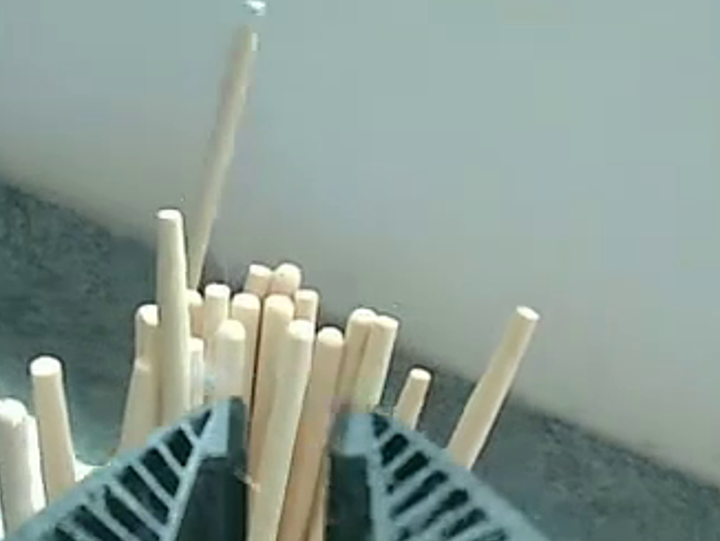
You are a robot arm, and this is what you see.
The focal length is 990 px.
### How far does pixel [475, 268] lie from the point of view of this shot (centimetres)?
Somewhere near 41.8 centimetres.

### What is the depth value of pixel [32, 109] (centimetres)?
Estimated at 43.9 centimetres.

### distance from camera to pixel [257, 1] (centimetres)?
That's 37.1 centimetres.

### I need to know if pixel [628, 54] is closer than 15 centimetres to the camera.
No

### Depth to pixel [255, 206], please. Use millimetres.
I'd estimate 435 millimetres.

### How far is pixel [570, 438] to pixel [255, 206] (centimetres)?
Roughly 17.3 centimetres.

